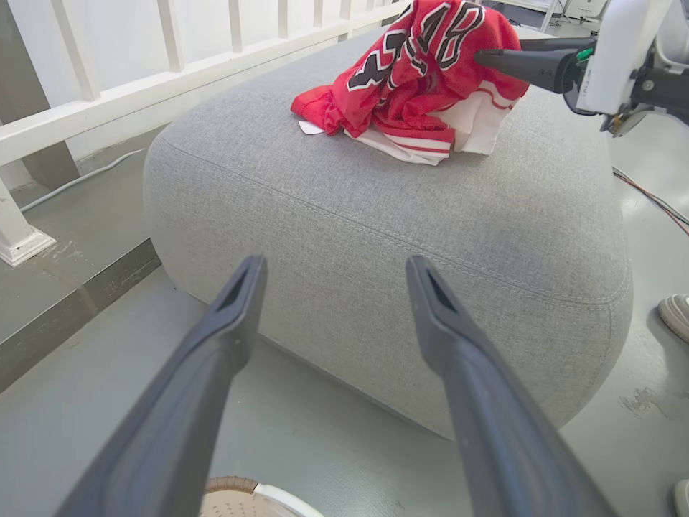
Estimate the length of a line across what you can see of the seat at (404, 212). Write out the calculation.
Actual span ~ 49.7 cm
Endpoints: (209, 100), (626, 340)
Apparent span = sqrt((626 - 209)**2 + (340 - 100)**2) = 481 px
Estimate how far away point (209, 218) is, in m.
0.379
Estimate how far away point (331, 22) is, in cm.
117.8
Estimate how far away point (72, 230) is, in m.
0.620
